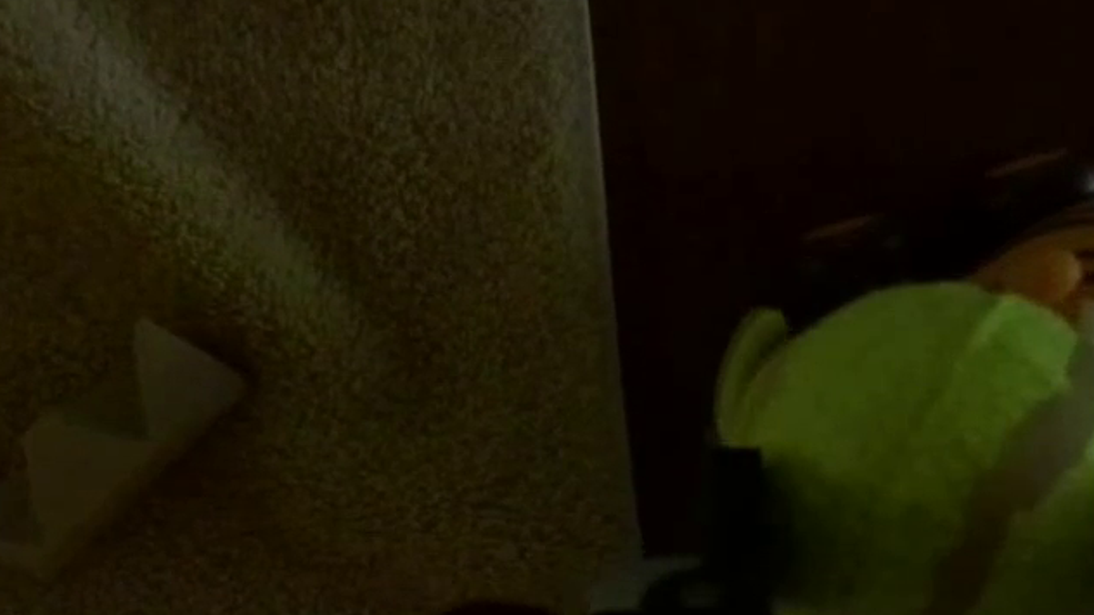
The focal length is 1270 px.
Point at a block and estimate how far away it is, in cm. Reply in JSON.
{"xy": [109, 437], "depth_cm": 25.3}
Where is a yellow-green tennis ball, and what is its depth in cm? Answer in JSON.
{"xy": [947, 420], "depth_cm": 15.9}
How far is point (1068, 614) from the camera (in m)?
0.163
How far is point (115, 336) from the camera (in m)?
0.266
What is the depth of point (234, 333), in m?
0.267
